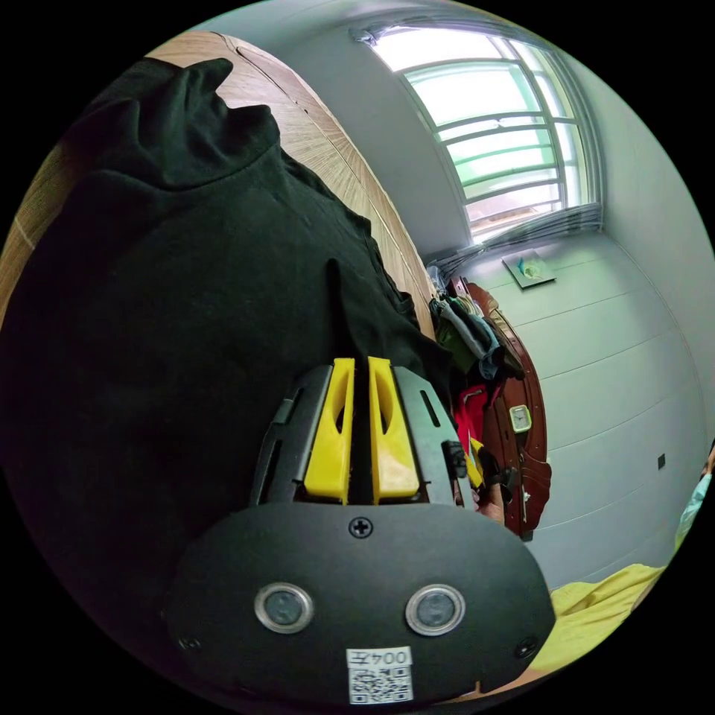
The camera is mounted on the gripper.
Which is the more faraway one, the surface at x=296, y=337 or the surface at x=483, y=366?

surface at x=483, y=366

Determine whether the surface at x=500, y=240 or the surface at x=289, y=214 is closer to the camera.

surface at x=289, y=214

Find the distance between the surface at x=182, y=331 and the camera. (in feet) Number only.

0.3

Of the surface at x=469, y=226 and the surface at x=528, y=317, which is a longer way from the camera?

surface at x=469, y=226

Please compute the straight-line distance between the surface at x=483, y=366 and the surface at x=296, y=337. (in feet) Number only.

4.9

Calculate the distance from the surface at x=182, y=331 to the surface at x=500, y=240. (in feet) Number only.

13.1

Distance of the surface at x=469, y=226 relative to the surface at x=289, y=214 in feet? Number only.

11.7

